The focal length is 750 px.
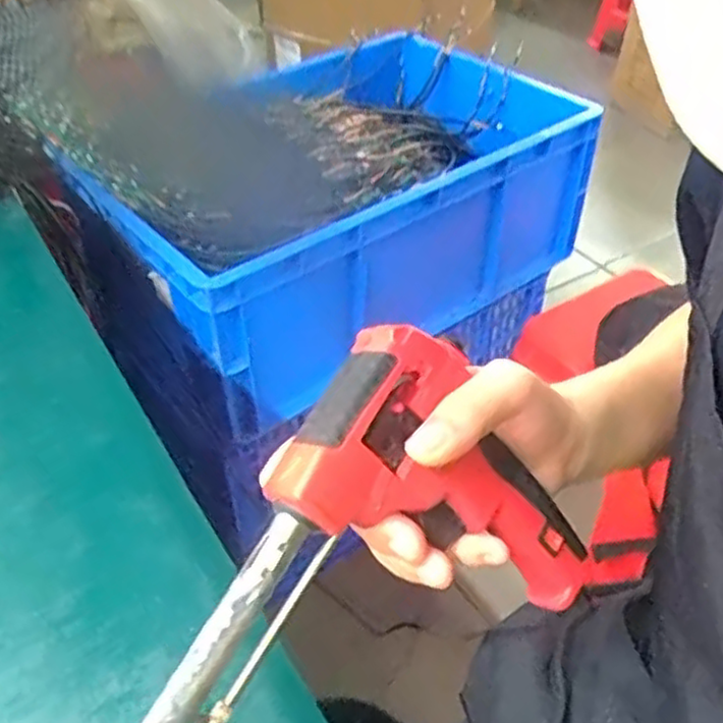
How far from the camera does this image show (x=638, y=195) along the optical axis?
2208 mm

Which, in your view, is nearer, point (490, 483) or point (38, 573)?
point (490, 483)

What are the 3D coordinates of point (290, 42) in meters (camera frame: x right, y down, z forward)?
(-0.154, -0.693, 1.618)

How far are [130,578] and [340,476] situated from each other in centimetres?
14.4

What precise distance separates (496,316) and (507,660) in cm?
64.3

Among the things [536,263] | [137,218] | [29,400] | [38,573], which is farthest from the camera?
[536,263]

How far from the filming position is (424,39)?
1.188 m

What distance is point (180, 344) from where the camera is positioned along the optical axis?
2.894 ft

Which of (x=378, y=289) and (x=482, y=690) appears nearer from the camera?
(x=482, y=690)

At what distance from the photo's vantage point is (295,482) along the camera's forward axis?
0.256 meters

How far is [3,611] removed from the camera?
1.093 ft

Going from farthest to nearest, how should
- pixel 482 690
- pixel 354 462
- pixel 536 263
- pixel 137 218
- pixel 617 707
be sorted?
pixel 536 263 > pixel 137 218 > pixel 482 690 > pixel 617 707 > pixel 354 462

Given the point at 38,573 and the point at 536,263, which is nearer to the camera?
the point at 38,573

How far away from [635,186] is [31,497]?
2152mm

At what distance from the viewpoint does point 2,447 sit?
1.318ft

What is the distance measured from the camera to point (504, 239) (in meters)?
1.000

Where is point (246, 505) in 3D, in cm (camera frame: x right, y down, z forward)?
(-13.9, 17.5, 90.6)

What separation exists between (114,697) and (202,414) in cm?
62.3

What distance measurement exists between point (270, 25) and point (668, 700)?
60.59 inches

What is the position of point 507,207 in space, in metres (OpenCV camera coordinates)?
(0.191, -0.201, 0.973)

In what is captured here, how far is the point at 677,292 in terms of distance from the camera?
0.974 metres

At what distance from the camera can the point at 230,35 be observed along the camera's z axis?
76.17 inches

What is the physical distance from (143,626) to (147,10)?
1441mm
